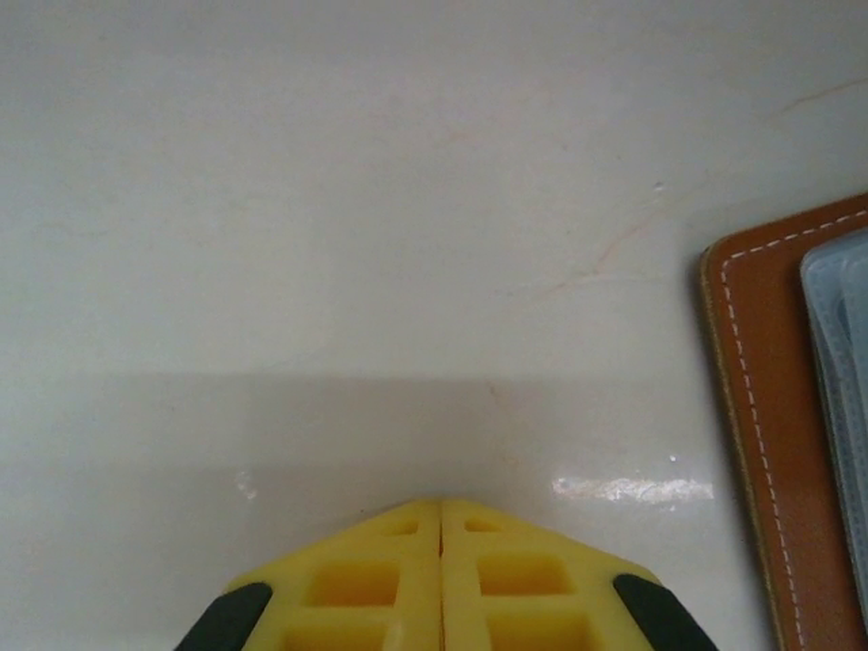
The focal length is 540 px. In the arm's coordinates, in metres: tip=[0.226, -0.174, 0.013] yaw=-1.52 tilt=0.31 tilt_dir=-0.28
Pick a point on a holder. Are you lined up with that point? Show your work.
Holder: pixel (743, 407)
Going straight down, the gripper lands at: (443, 523)
Gap right in the image: about 0.049 m
Gap up in the image: about 0.022 m
Image right, in the arm's axes = (cos(yaw), sin(yaw)) = (cos(-1.52), sin(-1.52)) = (0.051, -0.999)
Image up, in the arm's axes = (-sin(yaw), cos(yaw)) = (0.999, 0.051)
Move = gap right * image right + gap up * image up = 0.049 * (0.051, -0.999) + 0.022 * (0.999, 0.051) = (0.024, -0.048) m
New position = tip + move = (0.226, -0.174) + (0.024, -0.048) = (0.250, -0.222) m
Length of the move = sqrt(0.024^2 + (-0.048)^2) = 0.054 m
Lined up (within 0.02 m)? 0.054 >= 0.02, so no
